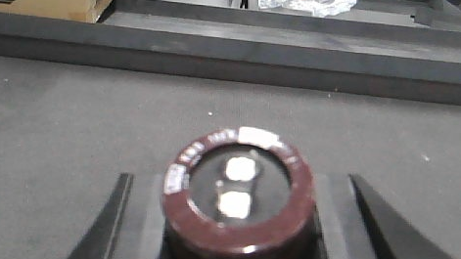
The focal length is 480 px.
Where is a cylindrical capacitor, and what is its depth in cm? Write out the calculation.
Position in the image: (238, 203)
Opposite edges: (167, 227), (311, 227)
Size in the image = 311 - 167 = 144 px
Real size ≈ 2.7 cm
Distance = focal length × real size / size in the image = 480 × 2.7 / 144 = 9.0 cm
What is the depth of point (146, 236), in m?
0.09
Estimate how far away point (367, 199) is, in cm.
10.0
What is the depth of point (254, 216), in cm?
9.2
